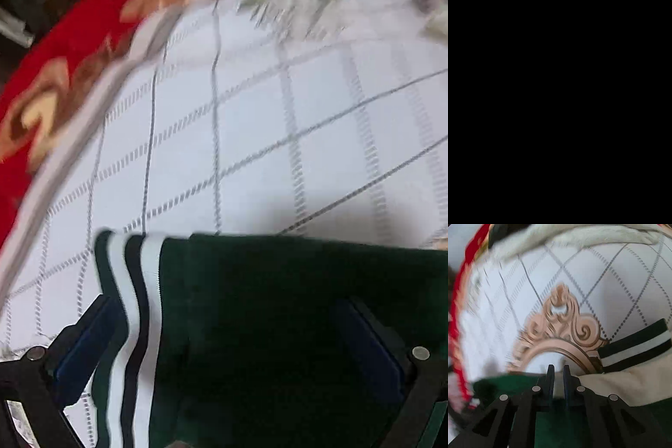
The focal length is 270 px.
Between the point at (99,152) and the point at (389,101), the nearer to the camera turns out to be the point at (389,101).
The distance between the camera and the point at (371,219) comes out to 6.3 inches.
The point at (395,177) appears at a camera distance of 6.3 inches.
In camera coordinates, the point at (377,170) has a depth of 6.5 inches.
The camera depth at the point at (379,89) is 7.0 inches.
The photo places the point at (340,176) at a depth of 6.7 inches.
